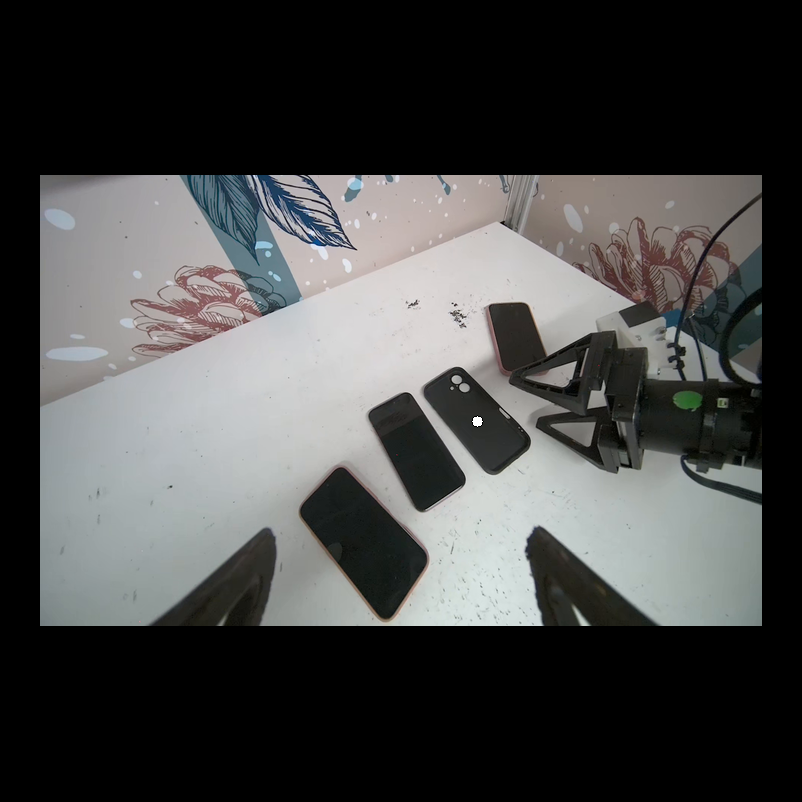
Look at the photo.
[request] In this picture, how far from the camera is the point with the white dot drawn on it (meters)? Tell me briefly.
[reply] About 0.351 m from the camera.
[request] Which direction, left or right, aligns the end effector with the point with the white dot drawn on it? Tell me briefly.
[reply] Right, no doubt.
